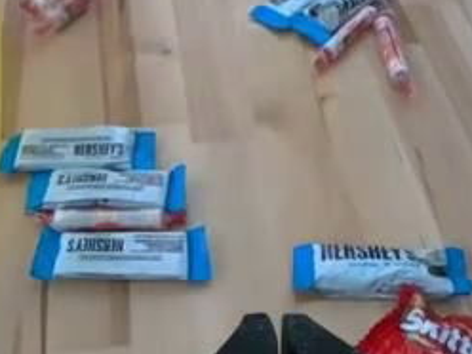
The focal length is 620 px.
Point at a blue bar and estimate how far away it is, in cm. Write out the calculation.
Location: (379, 271)
Edges: (294, 269), (471, 274)
Size in the image = sqrt((471 - 294)^2 + (274 - 269)^2) = 177 px
Real size ≈ 9.4 cm
Depth = focal length * real size / size in the image = 620 * 9.4 / 177 = 32.9 cm
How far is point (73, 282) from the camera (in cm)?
33.5
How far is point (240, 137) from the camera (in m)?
0.397
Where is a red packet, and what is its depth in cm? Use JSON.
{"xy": [455, 349], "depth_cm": 29.3}
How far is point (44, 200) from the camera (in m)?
0.356
